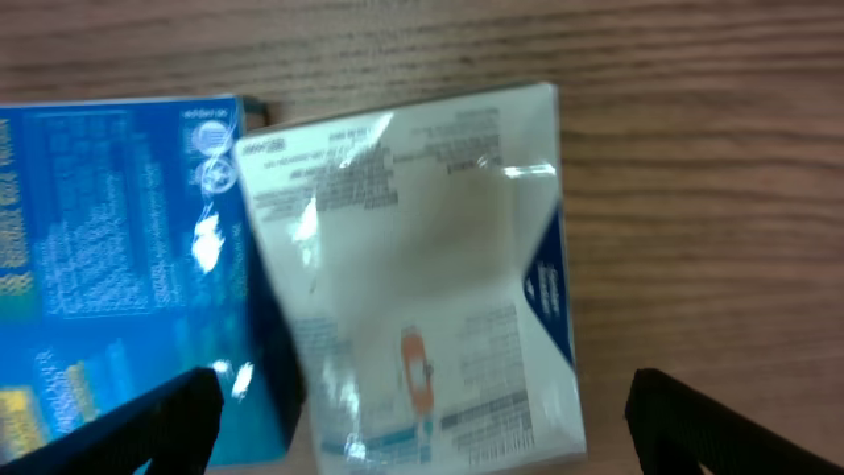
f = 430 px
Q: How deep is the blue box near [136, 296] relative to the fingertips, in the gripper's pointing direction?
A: Approximately 2.7 cm.
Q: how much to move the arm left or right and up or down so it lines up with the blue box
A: Left 7.8 cm / up 0.7 cm.
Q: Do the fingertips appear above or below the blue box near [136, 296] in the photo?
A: Below.
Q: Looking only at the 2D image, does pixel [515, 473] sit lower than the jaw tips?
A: Yes.
